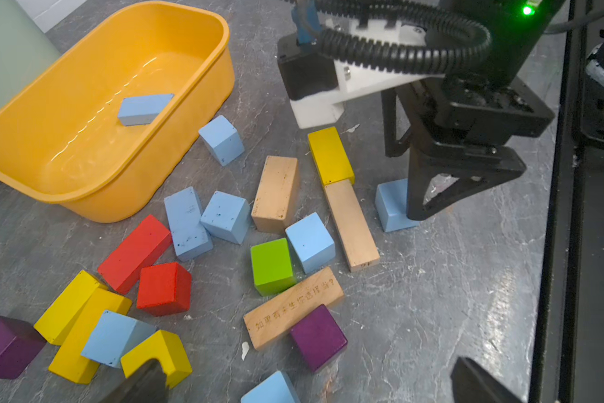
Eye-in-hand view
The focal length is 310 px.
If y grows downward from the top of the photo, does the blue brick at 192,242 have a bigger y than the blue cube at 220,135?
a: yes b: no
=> a
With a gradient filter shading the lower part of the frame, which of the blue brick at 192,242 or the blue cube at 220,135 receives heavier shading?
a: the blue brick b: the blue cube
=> a
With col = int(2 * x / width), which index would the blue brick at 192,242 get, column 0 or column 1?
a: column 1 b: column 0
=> b
